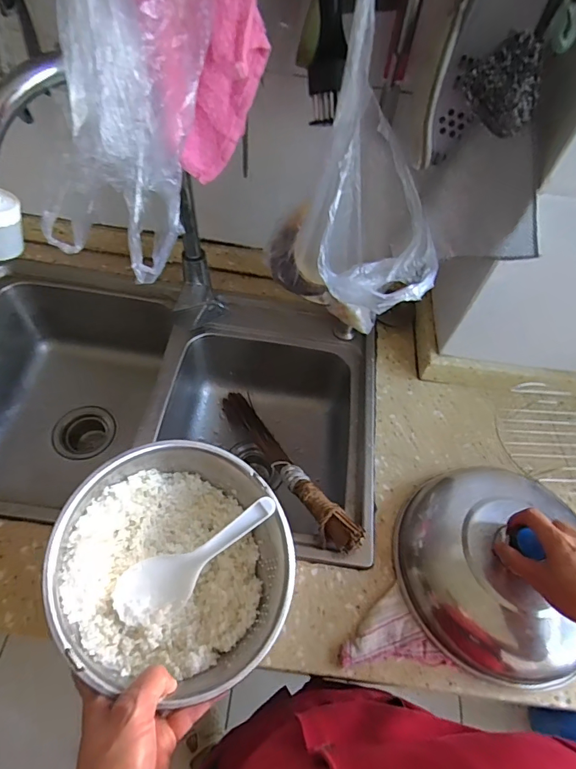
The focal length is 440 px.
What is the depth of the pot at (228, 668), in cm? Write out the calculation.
Endpoints: (169, 440), (169, 709)
Physical size ≈ 25.5 cm
Size in the image = 709 - 440 = 269 px
Depth = focal length × physical size / size in the image = 440 × 25.5 / 269 = 41.7 cm
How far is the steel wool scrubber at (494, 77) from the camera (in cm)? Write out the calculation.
Endpoints: (511, 32), (511, 136)
Physical size ≈ 9.6 cm
Size in the image = 136 - 32 = 104 px
Depth = focal length × physical size / size in the image = 440 × 9.6 / 104 = 40.6 cm
